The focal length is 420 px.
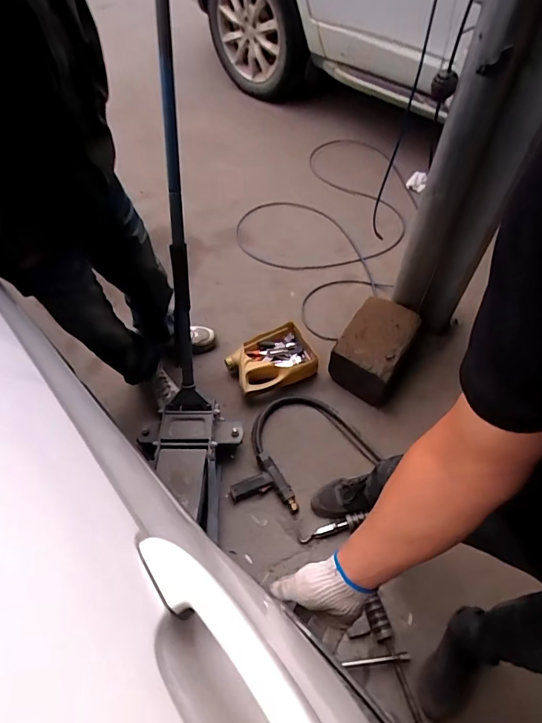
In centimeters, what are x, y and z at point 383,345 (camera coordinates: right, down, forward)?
(39.5, -5.6, 147.5)

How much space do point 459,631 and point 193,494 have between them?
0.727m

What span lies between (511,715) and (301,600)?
2.954 ft

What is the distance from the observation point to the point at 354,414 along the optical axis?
4.493 ft

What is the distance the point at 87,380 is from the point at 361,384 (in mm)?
975

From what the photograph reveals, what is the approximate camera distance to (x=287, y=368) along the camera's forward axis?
4.766ft

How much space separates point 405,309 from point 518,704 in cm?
107.9

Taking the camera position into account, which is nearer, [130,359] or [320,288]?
[130,359]

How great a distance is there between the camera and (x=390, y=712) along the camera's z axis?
3.202 feet

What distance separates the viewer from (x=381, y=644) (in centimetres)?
104.3

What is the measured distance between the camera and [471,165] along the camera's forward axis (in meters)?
1.093

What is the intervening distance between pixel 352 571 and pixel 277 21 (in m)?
2.657

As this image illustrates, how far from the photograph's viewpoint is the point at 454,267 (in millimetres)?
1366

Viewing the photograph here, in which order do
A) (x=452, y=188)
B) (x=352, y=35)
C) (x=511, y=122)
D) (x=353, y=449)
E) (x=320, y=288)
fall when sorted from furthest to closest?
1. (x=352, y=35)
2. (x=320, y=288)
3. (x=353, y=449)
4. (x=452, y=188)
5. (x=511, y=122)

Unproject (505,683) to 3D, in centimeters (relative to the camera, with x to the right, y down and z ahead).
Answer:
(57.8, 79.2, 103.4)

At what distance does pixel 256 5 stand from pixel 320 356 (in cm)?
207.0

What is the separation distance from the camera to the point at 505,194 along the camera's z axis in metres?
1.122

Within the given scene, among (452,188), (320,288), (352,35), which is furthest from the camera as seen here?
(352,35)

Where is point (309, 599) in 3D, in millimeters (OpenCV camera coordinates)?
(47, 295, 521)

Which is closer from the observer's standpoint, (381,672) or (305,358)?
(381,672)

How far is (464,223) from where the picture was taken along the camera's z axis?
126.4cm

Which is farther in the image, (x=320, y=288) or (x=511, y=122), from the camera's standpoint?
(x=320, y=288)

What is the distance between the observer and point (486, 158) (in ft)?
3.518
